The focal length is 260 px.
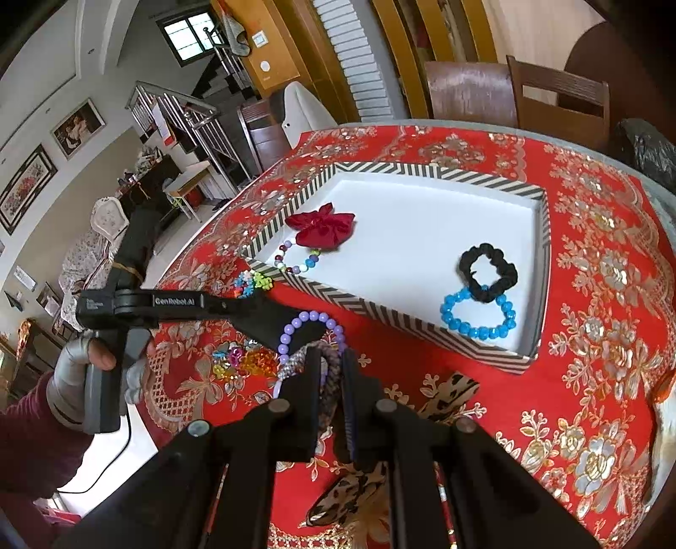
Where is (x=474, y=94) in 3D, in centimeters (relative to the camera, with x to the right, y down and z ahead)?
(54.0, -70.9, 62.1)

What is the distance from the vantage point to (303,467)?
17.5 cm

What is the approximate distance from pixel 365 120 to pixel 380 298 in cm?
119.9

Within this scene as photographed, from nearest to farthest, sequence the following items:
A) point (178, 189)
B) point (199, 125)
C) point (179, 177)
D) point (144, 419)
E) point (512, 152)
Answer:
point (144, 419)
point (512, 152)
point (199, 125)
point (178, 189)
point (179, 177)

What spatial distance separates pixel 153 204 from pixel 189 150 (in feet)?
3.07

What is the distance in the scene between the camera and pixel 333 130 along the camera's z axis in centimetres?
59.3

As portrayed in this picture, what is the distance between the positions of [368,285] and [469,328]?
0.368ft

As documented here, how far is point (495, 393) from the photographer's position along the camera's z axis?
15.8 centimetres

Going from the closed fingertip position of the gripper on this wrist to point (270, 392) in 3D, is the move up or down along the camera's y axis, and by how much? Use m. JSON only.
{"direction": "down", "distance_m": 0.062}

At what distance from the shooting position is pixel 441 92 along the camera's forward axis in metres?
0.71

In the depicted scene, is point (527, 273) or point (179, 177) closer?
point (527, 273)

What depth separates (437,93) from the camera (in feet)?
2.37

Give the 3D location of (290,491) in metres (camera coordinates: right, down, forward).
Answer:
(-0.029, 0.166, 0.164)

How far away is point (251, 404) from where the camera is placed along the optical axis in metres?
0.23

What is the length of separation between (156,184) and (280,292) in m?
3.53

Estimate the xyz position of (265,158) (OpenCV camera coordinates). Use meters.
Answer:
(-0.304, -0.654, 1.153)

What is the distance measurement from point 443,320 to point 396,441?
0.551 ft

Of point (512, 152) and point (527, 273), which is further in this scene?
point (512, 152)

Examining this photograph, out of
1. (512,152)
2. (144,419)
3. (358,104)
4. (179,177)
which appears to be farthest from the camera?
(179,177)

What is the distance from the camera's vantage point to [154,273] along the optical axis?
7.433 ft

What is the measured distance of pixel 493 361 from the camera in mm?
162

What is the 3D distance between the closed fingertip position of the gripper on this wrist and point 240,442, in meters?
0.07

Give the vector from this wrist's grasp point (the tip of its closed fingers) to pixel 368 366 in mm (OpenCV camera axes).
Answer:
(36, 30, 86)

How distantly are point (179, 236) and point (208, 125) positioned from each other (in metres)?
1.29

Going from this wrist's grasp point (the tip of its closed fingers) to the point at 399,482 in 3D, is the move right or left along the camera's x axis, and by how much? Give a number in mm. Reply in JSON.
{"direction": "right", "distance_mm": 16}

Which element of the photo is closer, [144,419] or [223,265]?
[144,419]

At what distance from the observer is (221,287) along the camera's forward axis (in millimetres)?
359
